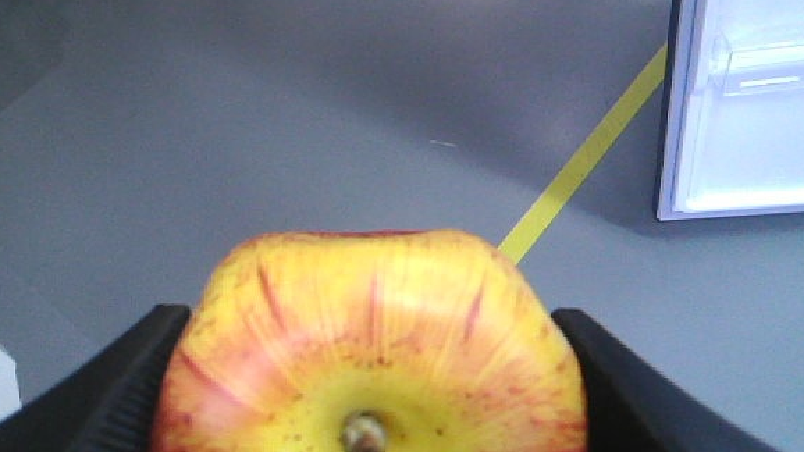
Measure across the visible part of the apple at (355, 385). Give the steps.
Physical span ≈ 5.8 cm
Edge pixels: (163, 385), (582, 385)
Span in pixels = 582 - 163 = 419 px
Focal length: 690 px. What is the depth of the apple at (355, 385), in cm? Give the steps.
Depth = focal length * physical span / span in pixels = 690 * 5.8 / 419 = 9.6 cm
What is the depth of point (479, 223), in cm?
147.6
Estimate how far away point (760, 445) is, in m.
0.080
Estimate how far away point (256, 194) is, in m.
1.704
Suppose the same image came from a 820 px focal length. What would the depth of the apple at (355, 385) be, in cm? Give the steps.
Depth = focal length * physical span / span in pixels = 820 * 5.8 / 419 = 11.4 cm
